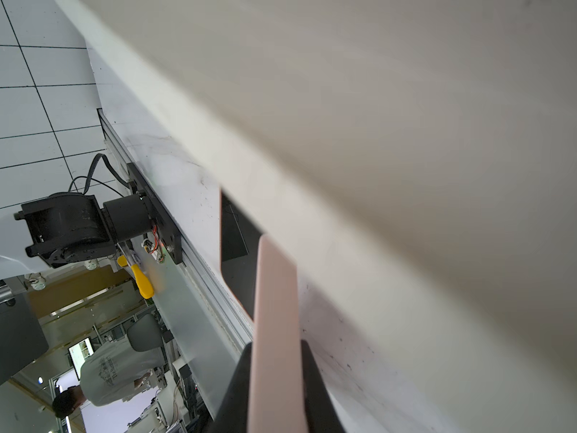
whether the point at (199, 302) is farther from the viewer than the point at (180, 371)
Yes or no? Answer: no
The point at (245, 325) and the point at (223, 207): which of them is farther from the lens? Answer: point at (245, 325)
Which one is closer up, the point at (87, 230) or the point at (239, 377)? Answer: point at (239, 377)
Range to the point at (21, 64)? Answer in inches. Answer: 16.2
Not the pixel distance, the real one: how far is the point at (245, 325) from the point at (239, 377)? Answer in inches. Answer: 8.2
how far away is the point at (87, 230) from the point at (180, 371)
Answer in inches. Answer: 21.6
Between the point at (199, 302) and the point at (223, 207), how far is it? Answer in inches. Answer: 8.9
